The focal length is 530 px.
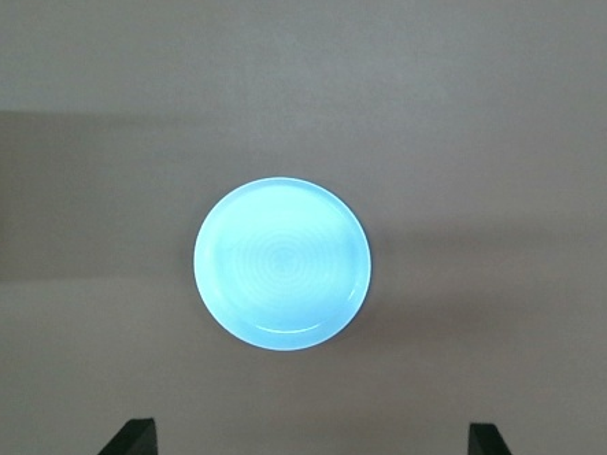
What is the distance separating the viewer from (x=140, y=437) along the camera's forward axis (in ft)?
0.460

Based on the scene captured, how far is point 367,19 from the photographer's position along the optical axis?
52.8cm

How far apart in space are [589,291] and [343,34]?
0.374 meters

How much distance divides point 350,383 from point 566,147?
343mm

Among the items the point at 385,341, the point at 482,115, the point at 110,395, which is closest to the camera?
the point at 482,115

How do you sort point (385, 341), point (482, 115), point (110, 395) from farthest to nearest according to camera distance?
1. point (110, 395)
2. point (385, 341)
3. point (482, 115)

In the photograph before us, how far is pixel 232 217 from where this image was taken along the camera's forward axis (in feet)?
1.870

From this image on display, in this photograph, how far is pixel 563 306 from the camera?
21.55 inches

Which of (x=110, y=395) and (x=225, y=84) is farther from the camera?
(x=110, y=395)

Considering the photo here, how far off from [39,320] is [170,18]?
357mm

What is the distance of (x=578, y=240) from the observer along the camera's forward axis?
21.09 inches

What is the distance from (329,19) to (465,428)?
0.464m

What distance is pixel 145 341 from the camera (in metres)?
0.604

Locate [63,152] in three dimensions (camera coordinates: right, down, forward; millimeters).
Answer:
(-250, -78, 582)

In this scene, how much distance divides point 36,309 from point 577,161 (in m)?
0.605

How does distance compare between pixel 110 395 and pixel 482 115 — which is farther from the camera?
pixel 110 395

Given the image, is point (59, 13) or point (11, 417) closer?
point (59, 13)

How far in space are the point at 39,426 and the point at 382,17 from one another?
59.4 centimetres

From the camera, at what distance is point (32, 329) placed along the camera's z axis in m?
0.616

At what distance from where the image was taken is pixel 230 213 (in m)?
0.569

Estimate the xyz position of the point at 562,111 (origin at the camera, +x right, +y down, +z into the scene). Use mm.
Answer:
(263, -118, 519)

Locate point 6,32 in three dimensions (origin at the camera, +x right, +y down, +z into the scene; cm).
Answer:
(-29.9, -19.7, 56.9)

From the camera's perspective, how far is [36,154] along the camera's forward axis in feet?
1.919
